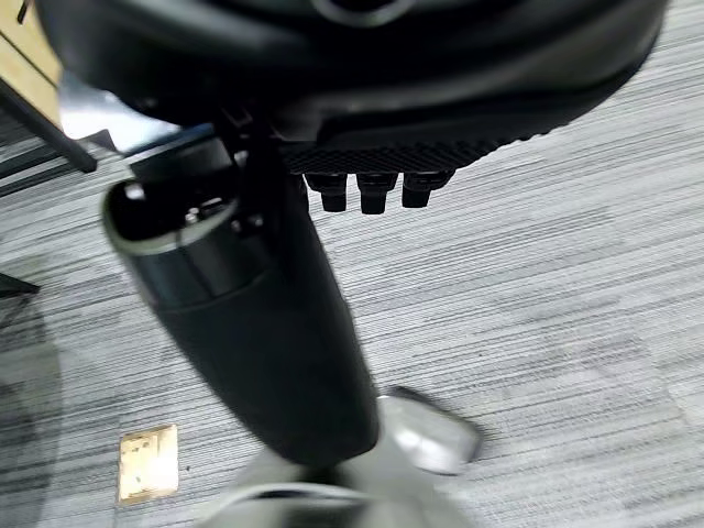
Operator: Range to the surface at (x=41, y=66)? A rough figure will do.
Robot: 90 cm
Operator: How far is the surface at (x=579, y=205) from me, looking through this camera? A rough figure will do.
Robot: 67 cm
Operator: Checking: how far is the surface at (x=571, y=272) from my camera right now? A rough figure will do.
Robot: 62 cm
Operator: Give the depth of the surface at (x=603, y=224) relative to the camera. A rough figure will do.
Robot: 64 cm
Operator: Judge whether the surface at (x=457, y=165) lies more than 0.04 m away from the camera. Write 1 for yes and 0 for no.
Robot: 1
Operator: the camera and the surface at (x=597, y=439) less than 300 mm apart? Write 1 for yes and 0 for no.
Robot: 0
